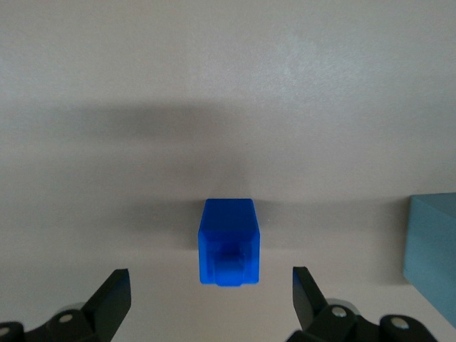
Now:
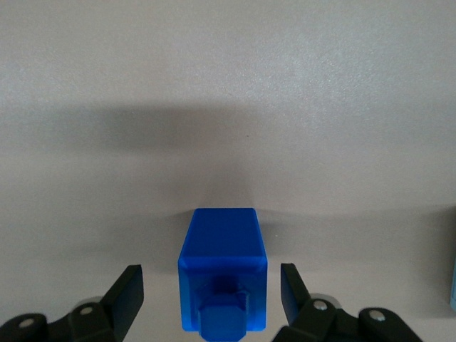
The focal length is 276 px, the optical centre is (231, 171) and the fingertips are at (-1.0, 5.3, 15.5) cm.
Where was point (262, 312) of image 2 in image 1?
[255, 269]
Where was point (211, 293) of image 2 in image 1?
[222, 254]
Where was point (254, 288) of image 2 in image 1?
[250, 253]
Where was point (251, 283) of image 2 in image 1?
[248, 248]
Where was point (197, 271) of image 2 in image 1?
[211, 239]
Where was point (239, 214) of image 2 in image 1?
[239, 202]
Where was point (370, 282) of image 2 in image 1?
[340, 257]
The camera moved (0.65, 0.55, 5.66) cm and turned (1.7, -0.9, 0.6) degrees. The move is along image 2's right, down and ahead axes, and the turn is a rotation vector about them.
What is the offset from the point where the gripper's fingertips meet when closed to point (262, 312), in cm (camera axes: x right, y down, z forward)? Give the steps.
Match in image 1: (255, 269)
Lens distortion: small
Without the rotation = (255, 269) rotated by (-1.7, 0.9, -0.6) degrees = (261, 278)
Shift in y = 278 − 312 = -34 px
Pixels from centre = 278 − 171 = 107 px
Depth = (focal length × move down − pixels from centre × move ahead) / shift = (276 × 0.55 − 107 × 5.66) / (-34) = (151.8 − 605.62) / (-34) = -453.82 / (-34) = 13.3 cm
Right of the camera = (x − centre x) × depth / focal length = (262 − 231) × 13.3 / 276 = 1.5 cm
Down from the camera = (y − centre y) × depth / focal length = (312 − 171) × 13.3 / 276 = 6.8 cm
From the fingertips = (right, down, depth) − fingertips = (1.5, 6.8, 13.3) − (-1.0, 5.3, 15.5) = (2.5, 1.5, -2.2) cm
Between the fingers? maybe
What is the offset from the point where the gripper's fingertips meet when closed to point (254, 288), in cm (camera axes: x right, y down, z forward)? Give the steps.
Match in image 1: (250, 253)
Lens distortion: small
Without the rotation = (250, 253) rotated by (-1.7, 0.9, -0.6) degrees = (255, 262)
Shift in y = 262 − 288 = -26 px
Pixels from centre = 262 − 171 = 91 px
Depth = (focal length × move down − pixels from centre × move ahead) / shift = (276 × 0.55 − 91 × 5.66) / (-26) = (151.8 − 515.06) / (-26) = -363.26 / (-26) = 14.0 cm
Right of the camera = (x − centre x) × depth / focal length = (254 − 231) × 14.0 / 276 = 1.2 cm
Down from the camera = (y − centre y) × depth / focal length = (288 − 171) × 14.0 / 276 = 5.9 cm
From the fingertips = (right, down, depth) − fingertips = (1.2, 5.9, 14.0) − (-1.0, 5.3, 15.5) = (2.2, 0.6, -1.5) cm
Between the fingers? maybe
